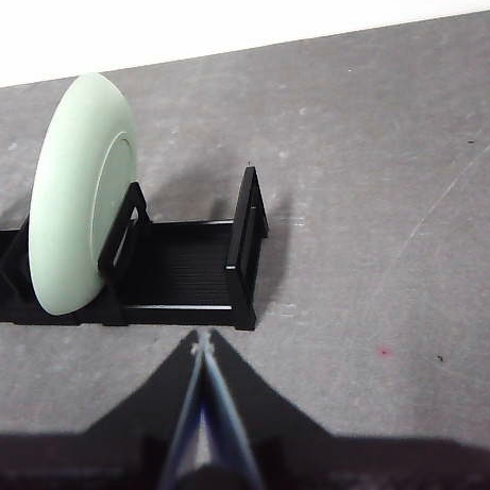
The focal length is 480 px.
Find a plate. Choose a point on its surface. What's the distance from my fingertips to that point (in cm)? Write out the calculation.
Where the fingertips would meet: pixel (207, 364), depth ≈ 12.3 cm
Plate: pixel (85, 171), depth ≈ 32.5 cm
Forward = object depth - fingertip depth = 32.5 - 12.3 = 20.2 cm
Right of the fingertips ≈ -8.1 cm
Down from the fingertips ≈ -8.2 cm
Distance = √(forward² + right² + down²) = √(20.2² + (-8.1)² + (-8.2)²) = 23.3 cm
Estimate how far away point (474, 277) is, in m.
0.376
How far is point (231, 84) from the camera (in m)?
0.685
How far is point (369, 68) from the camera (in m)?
0.622
